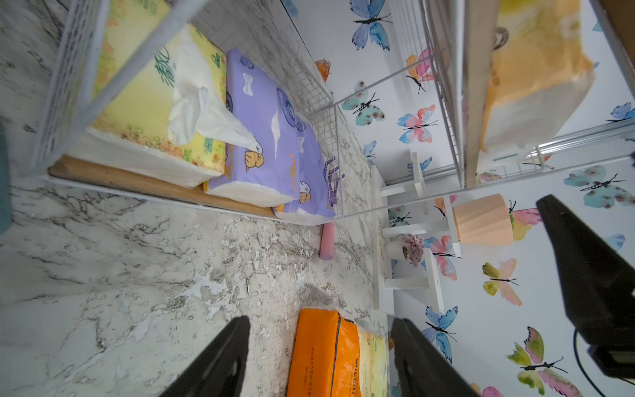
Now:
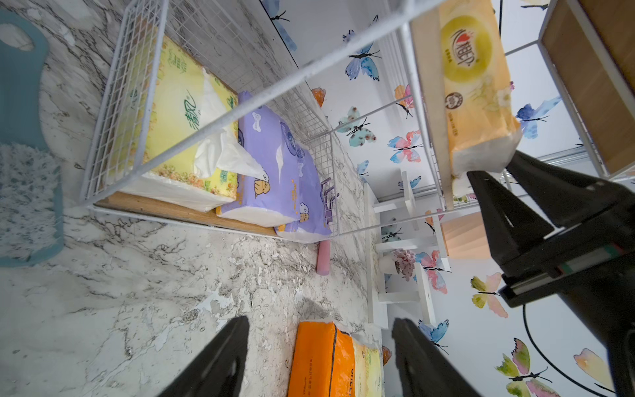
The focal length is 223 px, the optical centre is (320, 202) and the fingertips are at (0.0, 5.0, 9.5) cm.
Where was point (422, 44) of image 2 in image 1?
out of view
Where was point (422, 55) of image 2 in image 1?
out of view
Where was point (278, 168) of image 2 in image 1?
[274, 140]
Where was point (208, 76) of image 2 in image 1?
[187, 25]
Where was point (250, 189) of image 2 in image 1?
[240, 161]
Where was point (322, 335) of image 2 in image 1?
[325, 323]
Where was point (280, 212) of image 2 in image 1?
[276, 190]
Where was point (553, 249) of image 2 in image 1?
out of view
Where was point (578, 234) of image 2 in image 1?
out of view
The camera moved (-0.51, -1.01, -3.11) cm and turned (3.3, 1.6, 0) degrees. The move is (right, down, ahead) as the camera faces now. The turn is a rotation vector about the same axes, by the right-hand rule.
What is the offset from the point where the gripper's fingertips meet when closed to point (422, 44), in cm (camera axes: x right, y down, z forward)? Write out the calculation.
Match in image 1: out of view, so can't triangulate
Estimated depth ≈ 8.4 cm
Right of the camera ≈ 3.9 cm
Down from the camera ≈ -5.6 cm
From the fingertips = (right, down, depth) - fingertips = (3.9, -5.6, 8.4) - (0.0, 5.0, 9.5) = (3.9, -10.6, -1.1) cm
Between the fingers? no
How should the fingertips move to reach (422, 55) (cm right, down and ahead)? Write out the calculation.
Match in image 1: out of view, so can't triangulate
Estimated depth ≈ 8.8 cm
Right of the camera ≈ 4.0 cm
Down from the camera ≈ -5.4 cm
From the fingertips = (right, down, depth) - fingertips = (4.0, -5.4, 8.8) - (0.0, 5.0, 9.5) = (4.0, -10.4, -0.7) cm
Between the fingers? no
